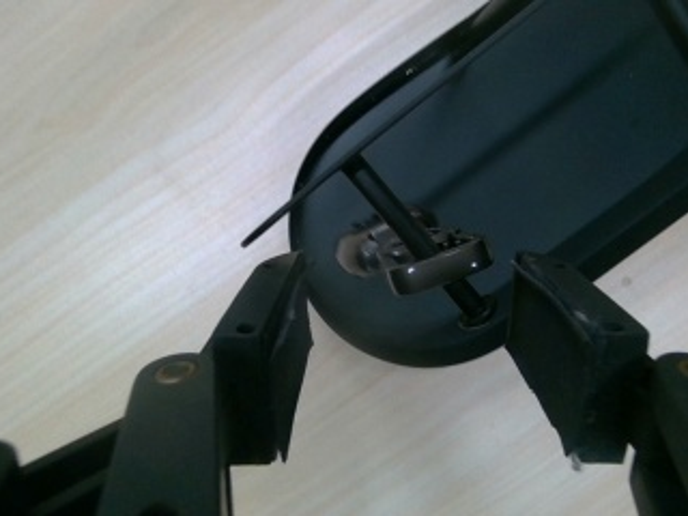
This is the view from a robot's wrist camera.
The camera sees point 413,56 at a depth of 256 mm.
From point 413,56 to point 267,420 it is 232 mm.
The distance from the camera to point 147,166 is 265 mm.
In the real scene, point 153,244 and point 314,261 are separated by 92 mm, point to point.
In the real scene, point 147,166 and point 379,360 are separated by 173 mm, point to point.
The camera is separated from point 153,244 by 270 mm.
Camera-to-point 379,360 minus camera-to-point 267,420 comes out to 203 mm.
